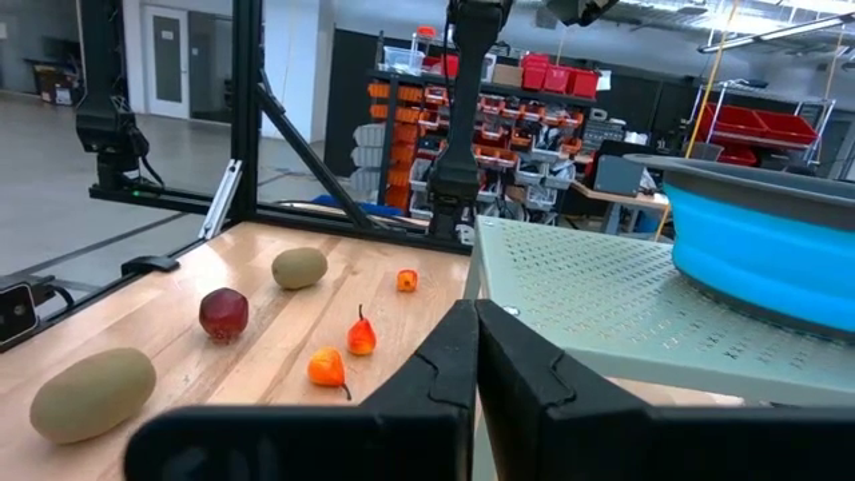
Question: Not the length, the width: how wide is the brown-green kiwi at (96, 393) (inches)?
Answer: Approximately 1.9 inches.

Question: Work out how far the brown-green kiwi at (96, 393) is from the camera's viewpoint. Report lengths in inches.
Answer: Approximately 11.1 inches.

